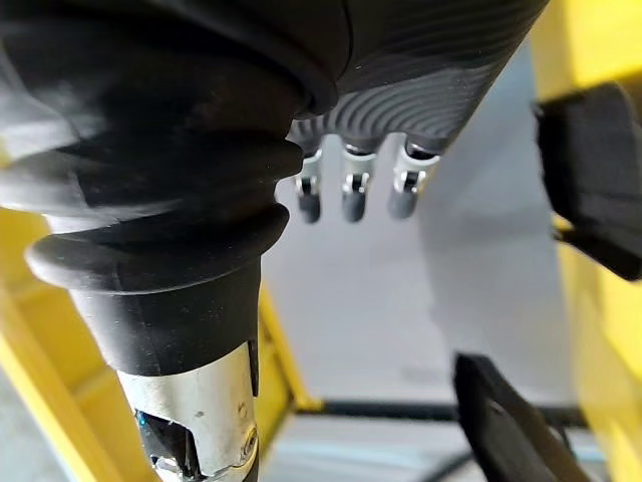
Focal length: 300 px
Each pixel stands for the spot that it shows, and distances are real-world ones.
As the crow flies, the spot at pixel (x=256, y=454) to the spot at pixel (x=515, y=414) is 0.083m.
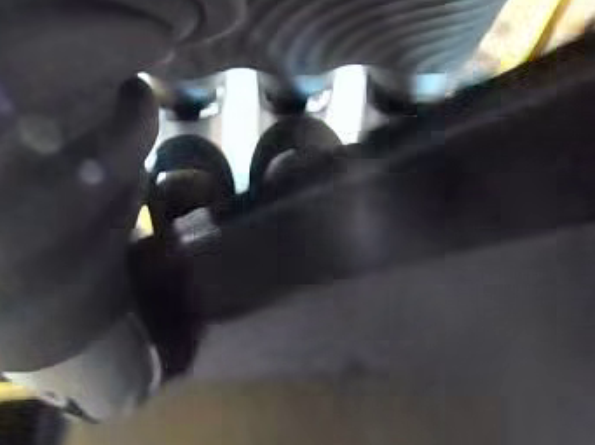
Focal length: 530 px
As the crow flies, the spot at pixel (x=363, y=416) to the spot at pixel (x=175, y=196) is 0.058m.
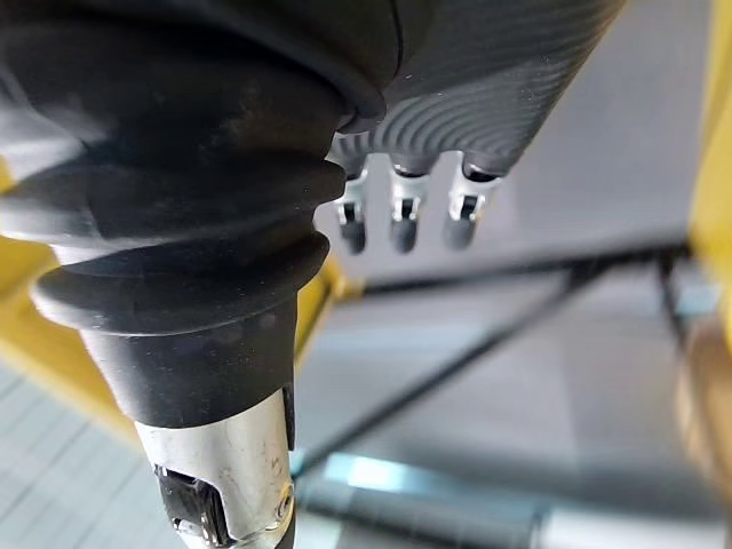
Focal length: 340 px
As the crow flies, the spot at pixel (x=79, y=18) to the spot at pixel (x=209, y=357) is 0.049m.
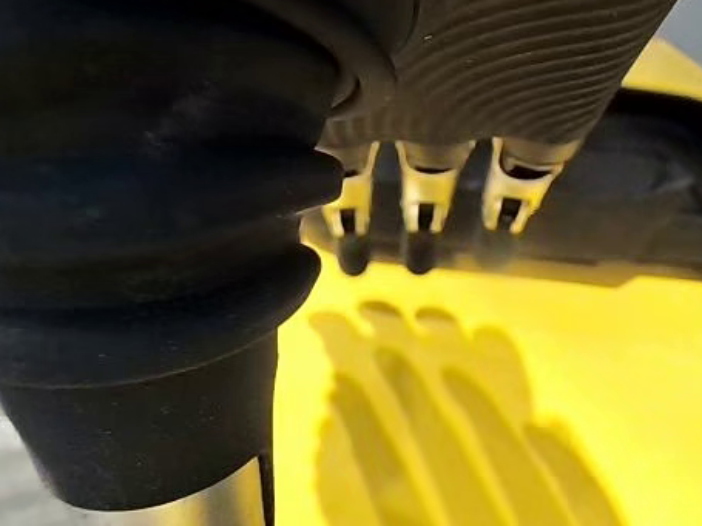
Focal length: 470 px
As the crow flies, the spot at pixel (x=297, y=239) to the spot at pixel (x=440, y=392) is 0.144m.
